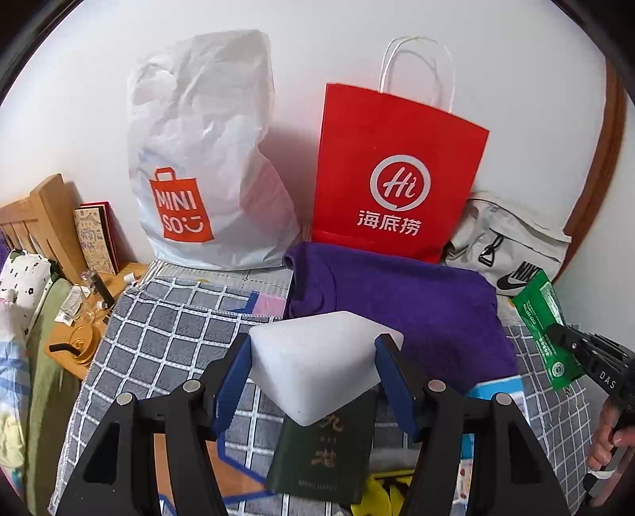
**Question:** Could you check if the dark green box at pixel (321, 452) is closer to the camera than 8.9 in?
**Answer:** Yes.

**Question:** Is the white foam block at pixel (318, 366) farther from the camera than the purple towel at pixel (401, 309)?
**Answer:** No.

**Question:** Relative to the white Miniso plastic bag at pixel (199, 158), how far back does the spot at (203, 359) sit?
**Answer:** 2.1 in.

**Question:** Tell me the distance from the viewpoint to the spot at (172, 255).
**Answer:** 13.7 in.

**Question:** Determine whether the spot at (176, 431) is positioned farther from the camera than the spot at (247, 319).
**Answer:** No.

